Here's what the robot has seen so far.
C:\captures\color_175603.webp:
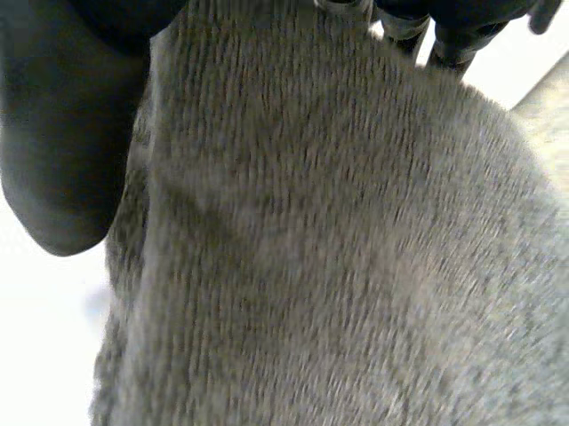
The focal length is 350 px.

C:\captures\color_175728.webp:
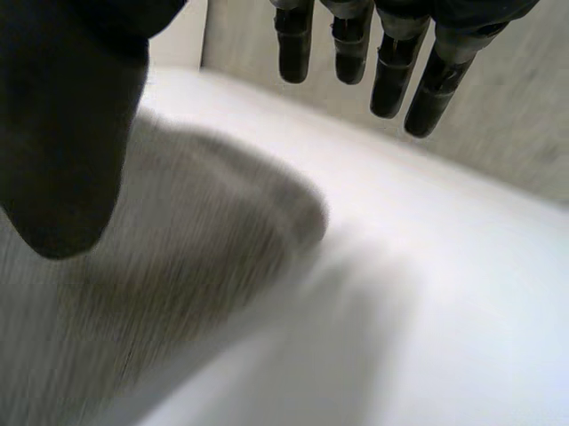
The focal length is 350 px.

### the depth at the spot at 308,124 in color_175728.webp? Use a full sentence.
The depth at the spot at 308,124 in color_175728.webp is 66.7 centimeters.

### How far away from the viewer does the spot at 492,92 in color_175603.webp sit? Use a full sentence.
The z-distance from the camera to the spot at 492,92 in color_175603.webp is 80.5 centimeters.

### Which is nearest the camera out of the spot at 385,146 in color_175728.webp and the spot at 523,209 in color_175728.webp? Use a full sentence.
Of the spot at 385,146 in color_175728.webp and the spot at 523,209 in color_175728.webp, the one in front from the camera's view is the spot at 523,209 in color_175728.webp.

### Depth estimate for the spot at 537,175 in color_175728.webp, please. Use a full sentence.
The spot at 537,175 in color_175728.webp is at a depth of 55.6 centimeters.

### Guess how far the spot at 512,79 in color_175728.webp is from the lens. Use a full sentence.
The camera sees the spot at 512,79 in color_175728.webp at a depth of 54.3 centimeters.

